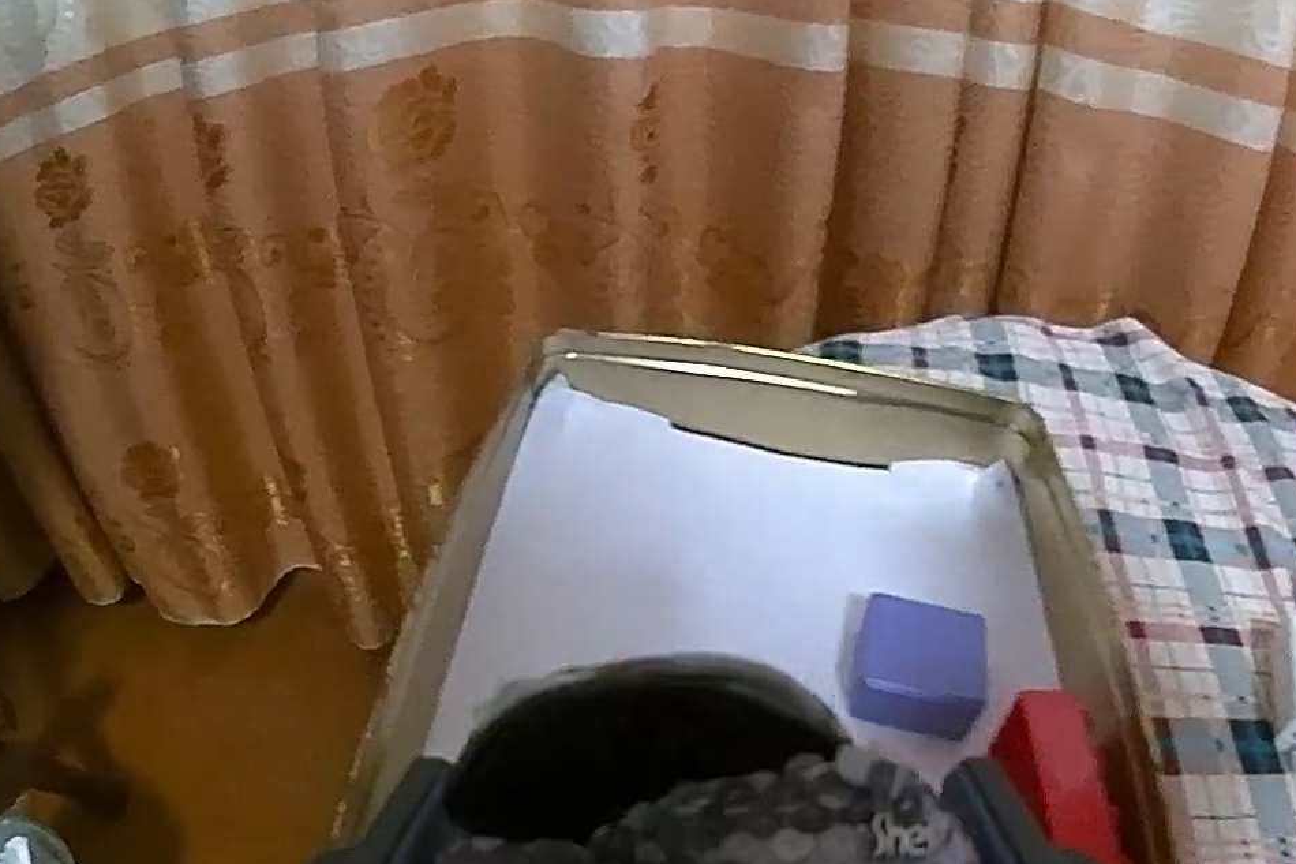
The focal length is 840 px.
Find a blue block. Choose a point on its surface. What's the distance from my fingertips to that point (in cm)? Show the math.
Where the fingertips would meet: pixel (700, 775), depth: about 13.1 cm
Blue block: pixel (918, 669), depth: about 24.0 cm
Forward = object depth - fingertip depth = 24.0 - 13.1 = 10.9 cm
Right of the fingertips: about 6.4 cm
Down from the fingertips: about -0.2 cm
Straight-line distance = sqrt(forward^2 + right^2 + down^2) = sqrt(10.9^2 + 6.4^2 + (-0.2)^2) = 12.6 cm
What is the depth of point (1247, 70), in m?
0.398
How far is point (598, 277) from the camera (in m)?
0.592
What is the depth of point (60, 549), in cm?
88.3
